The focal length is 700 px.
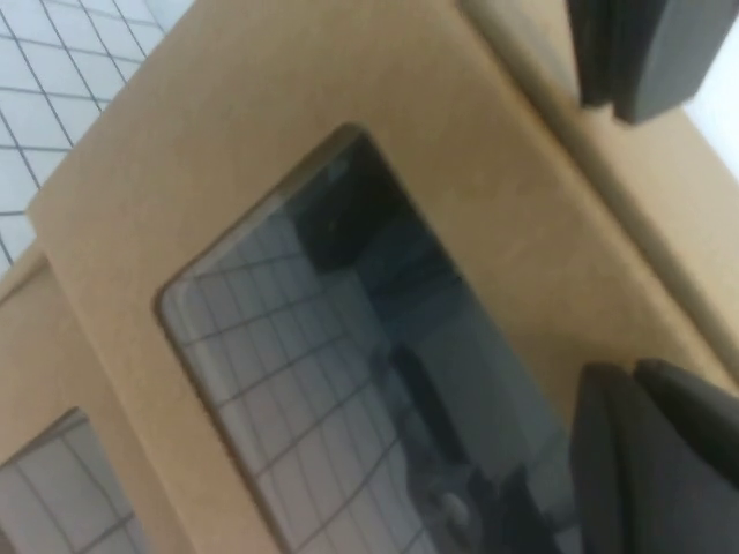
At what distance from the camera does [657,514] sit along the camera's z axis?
2.86 inches

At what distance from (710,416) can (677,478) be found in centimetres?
1.9

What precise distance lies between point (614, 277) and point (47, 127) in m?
0.462

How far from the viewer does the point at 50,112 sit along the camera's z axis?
19.60 inches

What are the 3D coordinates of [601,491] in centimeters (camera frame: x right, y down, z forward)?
(3.4, 2.9, 10.0)

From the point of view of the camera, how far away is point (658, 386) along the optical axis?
0.105m

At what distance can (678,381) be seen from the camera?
0.349ft

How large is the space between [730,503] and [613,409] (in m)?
0.024

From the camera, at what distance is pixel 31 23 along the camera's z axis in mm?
541

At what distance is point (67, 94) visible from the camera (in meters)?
0.525

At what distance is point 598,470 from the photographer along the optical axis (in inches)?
3.98

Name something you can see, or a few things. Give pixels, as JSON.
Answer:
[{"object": "window", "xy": [346, 347]}]

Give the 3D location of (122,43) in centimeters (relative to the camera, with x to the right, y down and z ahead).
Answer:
(-21.0, -21.5, 62.3)

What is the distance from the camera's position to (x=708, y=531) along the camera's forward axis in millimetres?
69
